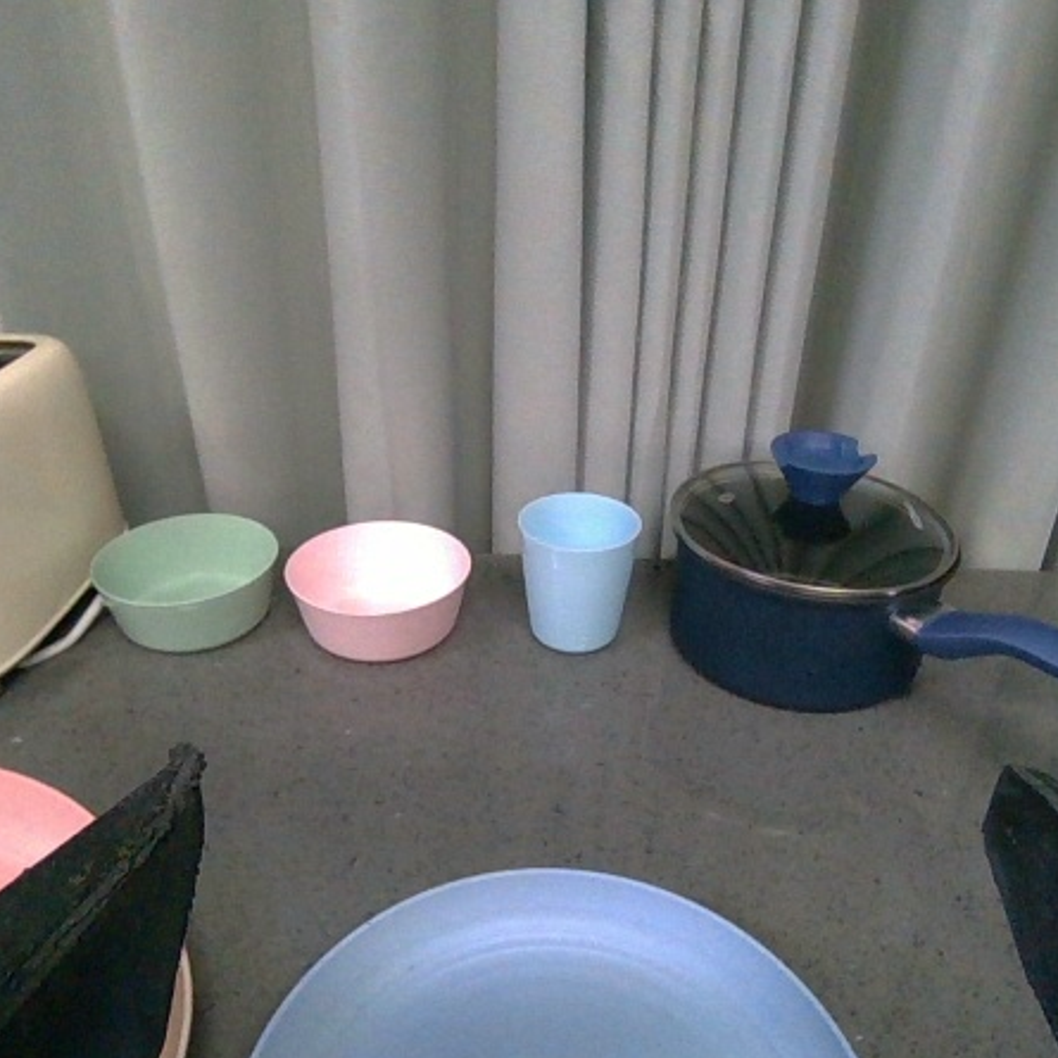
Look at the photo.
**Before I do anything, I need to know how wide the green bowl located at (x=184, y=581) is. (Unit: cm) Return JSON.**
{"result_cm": 11}

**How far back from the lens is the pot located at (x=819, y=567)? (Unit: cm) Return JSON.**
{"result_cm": 52}

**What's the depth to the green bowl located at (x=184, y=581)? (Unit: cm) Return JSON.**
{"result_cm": 65}

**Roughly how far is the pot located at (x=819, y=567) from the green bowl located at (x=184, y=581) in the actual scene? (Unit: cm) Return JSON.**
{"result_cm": 42}

